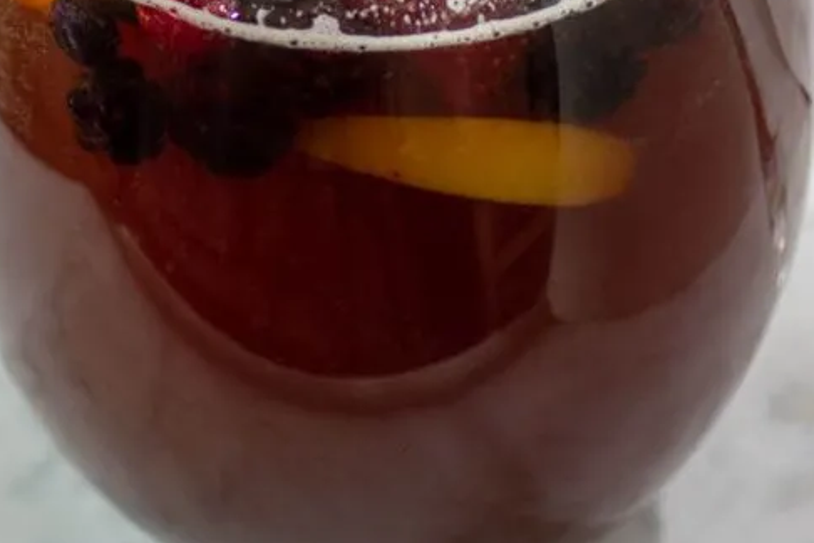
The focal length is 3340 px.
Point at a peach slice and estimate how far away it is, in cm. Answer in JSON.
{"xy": [479, 156], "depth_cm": 58.6}
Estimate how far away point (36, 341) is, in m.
0.650
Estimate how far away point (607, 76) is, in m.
0.593
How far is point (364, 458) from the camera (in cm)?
61.9
